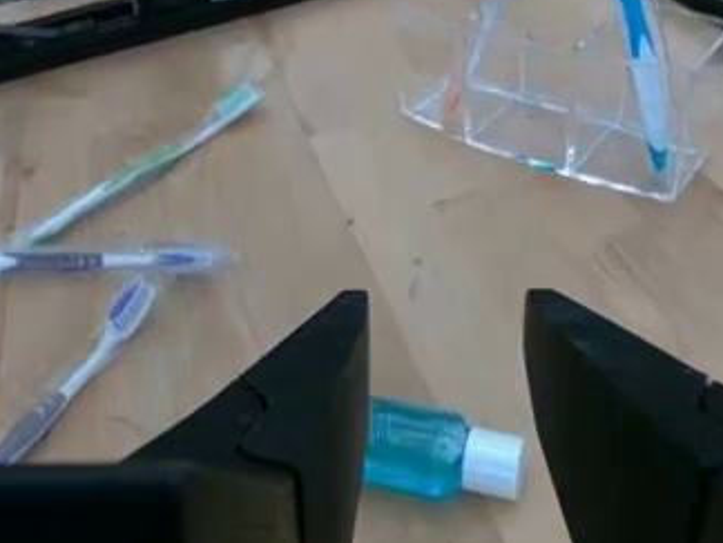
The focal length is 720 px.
What would you say the width of the white cap at (x=494, y=468) is?
20 millimetres

Judging from the image, how far is the white cap at (x=494, y=468) from the teal white-capped tube at (x=434, y=459)?
22 millimetres

